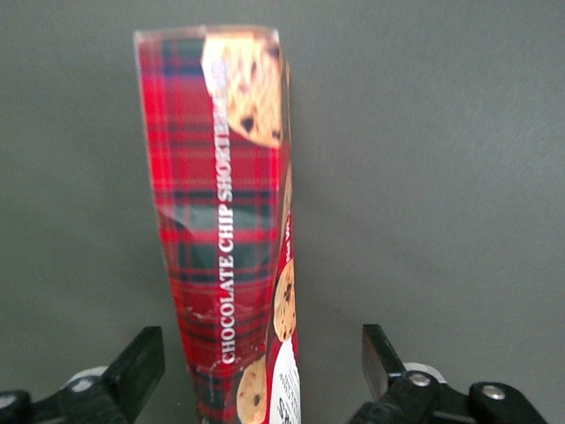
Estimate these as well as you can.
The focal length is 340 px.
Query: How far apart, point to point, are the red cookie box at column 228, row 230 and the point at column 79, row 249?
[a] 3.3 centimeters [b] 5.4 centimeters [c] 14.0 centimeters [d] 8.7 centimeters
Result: c
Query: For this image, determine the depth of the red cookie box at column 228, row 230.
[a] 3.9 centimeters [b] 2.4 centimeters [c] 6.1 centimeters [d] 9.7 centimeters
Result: d
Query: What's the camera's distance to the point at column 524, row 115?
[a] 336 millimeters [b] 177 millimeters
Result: b
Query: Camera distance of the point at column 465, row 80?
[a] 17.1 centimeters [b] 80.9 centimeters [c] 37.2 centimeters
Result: a
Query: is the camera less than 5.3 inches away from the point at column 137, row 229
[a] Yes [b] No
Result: b
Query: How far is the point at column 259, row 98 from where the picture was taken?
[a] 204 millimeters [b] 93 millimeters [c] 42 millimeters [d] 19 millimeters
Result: b
